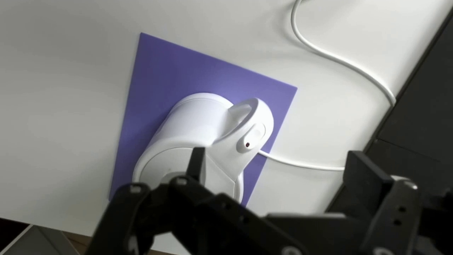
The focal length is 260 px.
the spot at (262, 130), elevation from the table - 0.159 meters
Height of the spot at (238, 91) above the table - 0.000 meters
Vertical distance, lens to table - 0.414 meters
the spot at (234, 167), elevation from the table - 0.176 meters
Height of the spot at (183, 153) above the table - 0.179 meters
